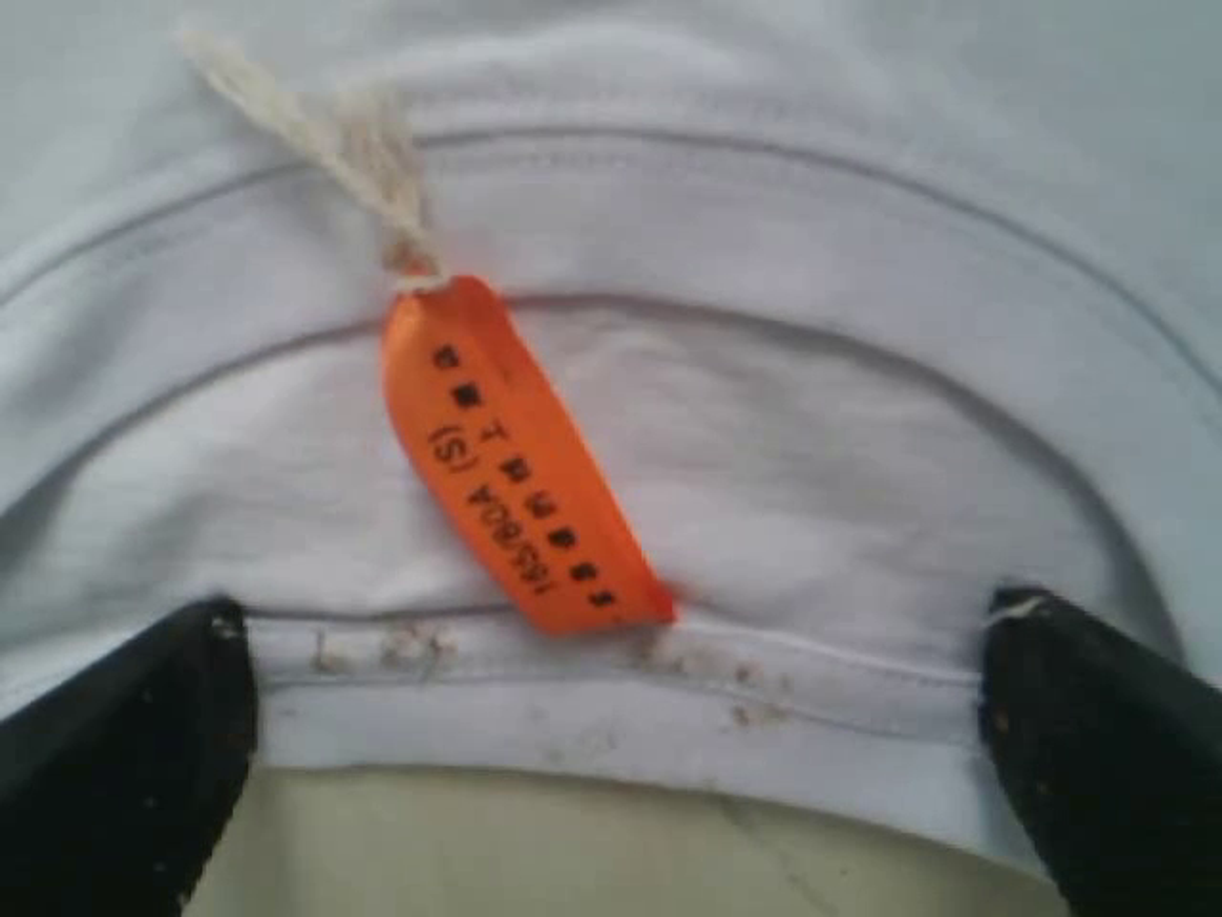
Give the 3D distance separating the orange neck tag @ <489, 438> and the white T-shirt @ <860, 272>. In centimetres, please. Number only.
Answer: 4.3
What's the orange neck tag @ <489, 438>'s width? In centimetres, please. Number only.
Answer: 1.7
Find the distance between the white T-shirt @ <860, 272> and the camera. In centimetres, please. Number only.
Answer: 10.1
